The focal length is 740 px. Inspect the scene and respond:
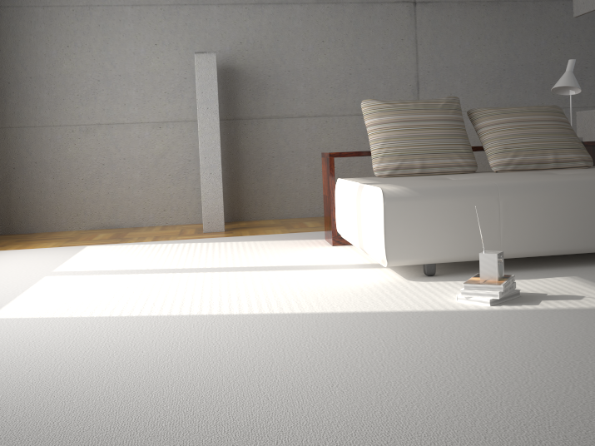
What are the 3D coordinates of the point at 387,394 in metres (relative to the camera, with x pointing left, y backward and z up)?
(-0.28, -2.27, -0.52)

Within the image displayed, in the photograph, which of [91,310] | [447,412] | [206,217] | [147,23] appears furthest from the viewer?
[147,23]

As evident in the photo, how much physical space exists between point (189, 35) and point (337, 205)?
10.6 ft

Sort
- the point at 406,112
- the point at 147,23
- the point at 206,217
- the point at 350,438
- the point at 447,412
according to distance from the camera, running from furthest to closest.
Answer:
the point at 147,23 > the point at 206,217 > the point at 406,112 > the point at 447,412 > the point at 350,438

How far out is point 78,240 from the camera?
6.83 metres

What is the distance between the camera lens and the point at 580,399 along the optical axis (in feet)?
6.99

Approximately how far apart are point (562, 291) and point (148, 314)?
6.61 ft

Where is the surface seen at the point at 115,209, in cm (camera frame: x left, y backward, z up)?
(190, -780, 15)

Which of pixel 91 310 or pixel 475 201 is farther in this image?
pixel 475 201

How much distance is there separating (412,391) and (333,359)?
1.46ft

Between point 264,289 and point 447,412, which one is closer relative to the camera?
point 447,412

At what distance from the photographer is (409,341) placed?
9.37ft

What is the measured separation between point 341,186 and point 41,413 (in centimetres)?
329

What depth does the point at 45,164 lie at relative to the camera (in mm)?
7679

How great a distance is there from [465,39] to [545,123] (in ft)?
9.33

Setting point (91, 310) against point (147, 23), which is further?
point (147, 23)

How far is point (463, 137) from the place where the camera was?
545cm

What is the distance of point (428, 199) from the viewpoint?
4050 millimetres

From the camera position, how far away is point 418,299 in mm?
3603

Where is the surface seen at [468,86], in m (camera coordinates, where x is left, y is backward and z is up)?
(-1.92, -8.07, 1.52)

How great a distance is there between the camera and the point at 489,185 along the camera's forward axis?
412 cm

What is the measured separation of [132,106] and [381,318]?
5187mm

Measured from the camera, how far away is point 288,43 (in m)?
7.82
